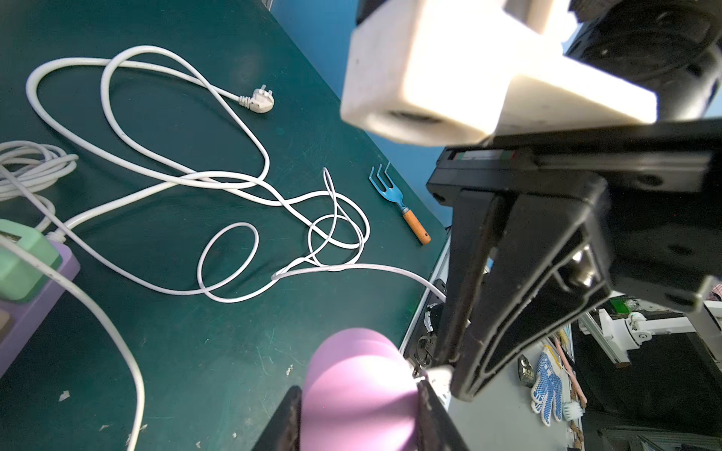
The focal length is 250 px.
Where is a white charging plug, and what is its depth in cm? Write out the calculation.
Position in the image: (259, 104)
Edge pixels: (246, 107), (272, 94)
Size in pixels = √((272 − 246)² + (107 − 94)²) = 29 px
Real size ≈ 4.6 cm
Depth = focal length × real size ÷ size in pixels = 250 × 4.6 ÷ 29 = 39.7 cm
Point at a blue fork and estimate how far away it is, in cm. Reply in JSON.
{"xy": [389, 193], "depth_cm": 56.0}
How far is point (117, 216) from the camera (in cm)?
26.3
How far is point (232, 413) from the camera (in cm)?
25.8
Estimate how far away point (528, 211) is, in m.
0.095
